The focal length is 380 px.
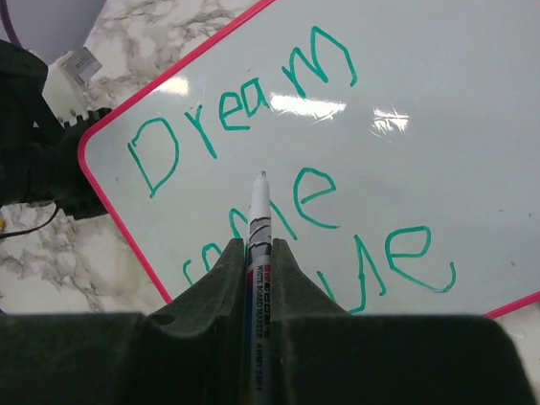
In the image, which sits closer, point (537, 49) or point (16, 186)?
point (537, 49)

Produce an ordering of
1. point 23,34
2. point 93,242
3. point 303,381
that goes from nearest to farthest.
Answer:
1. point 303,381
2. point 93,242
3. point 23,34

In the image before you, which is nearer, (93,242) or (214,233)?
(214,233)

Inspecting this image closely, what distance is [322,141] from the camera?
266mm

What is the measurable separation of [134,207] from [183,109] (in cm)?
9.1

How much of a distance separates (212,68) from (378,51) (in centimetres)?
11.7

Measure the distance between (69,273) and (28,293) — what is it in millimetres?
83

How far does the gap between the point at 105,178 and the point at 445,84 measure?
0.27m

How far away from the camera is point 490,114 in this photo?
0.24 m

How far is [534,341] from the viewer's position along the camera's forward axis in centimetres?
27.6

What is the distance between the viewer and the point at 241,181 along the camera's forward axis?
282mm

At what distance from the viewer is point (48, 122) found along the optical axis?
29.3 centimetres

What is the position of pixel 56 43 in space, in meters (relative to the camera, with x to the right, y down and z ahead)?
(-0.386, -0.288, 0.677)

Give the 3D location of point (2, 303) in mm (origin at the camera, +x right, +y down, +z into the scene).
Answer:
(-395, 148, 557)

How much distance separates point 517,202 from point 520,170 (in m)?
0.02

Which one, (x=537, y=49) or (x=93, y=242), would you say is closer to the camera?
(x=537, y=49)

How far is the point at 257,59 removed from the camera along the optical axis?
0.26 metres

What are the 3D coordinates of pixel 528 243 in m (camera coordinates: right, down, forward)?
(0.179, 0.029, 0.255)

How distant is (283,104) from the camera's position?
0.27 metres

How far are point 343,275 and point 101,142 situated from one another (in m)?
0.22

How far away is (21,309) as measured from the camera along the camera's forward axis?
0.54m

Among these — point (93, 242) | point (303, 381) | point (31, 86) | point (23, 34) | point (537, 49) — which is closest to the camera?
point (303, 381)

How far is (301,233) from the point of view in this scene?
0.918 feet
